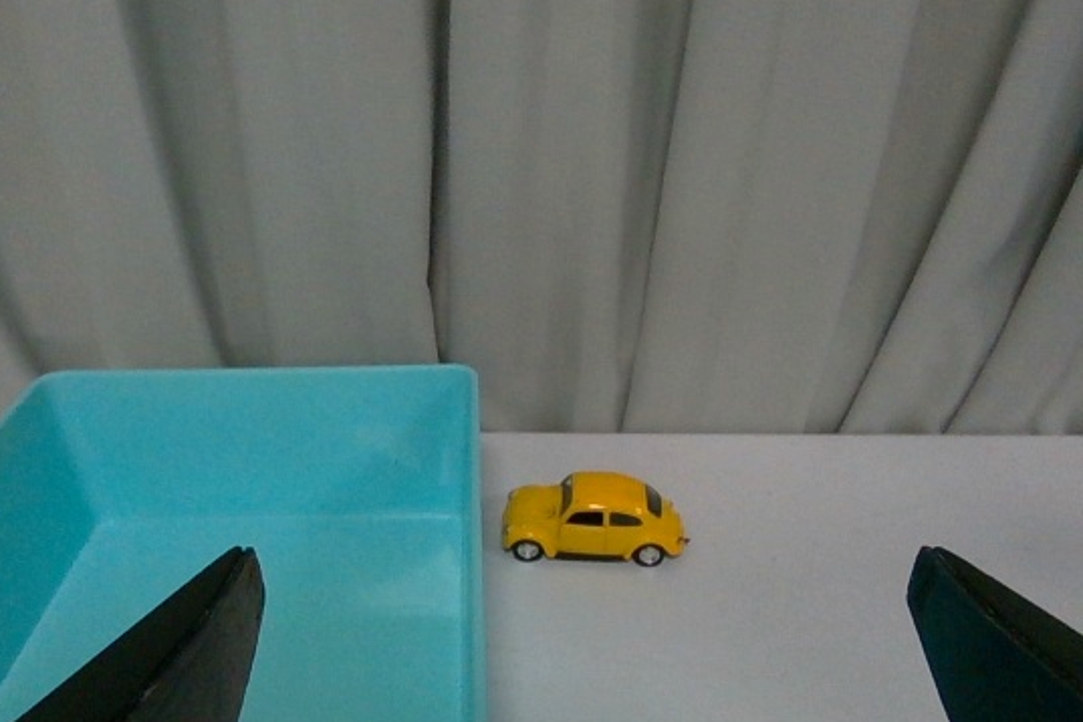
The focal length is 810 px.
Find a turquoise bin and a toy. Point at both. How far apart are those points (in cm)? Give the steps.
Turquoise bin: pixel (113, 483), depth ~ 47.2 cm
Toy: pixel (589, 515), depth ~ 44.6 cm
Difference across the image ~ 27.8 cm
Depth difference = 47.2 - 44.6 = 2.6 cm
Straight-line distance = sqrt(difference across the image**2 + depth difference**2) = sqrt(27.8**2 + 2.6**2) = 27.9 cm
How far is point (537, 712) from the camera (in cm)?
37.7
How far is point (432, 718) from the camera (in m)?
0.369
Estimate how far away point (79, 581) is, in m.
0.443
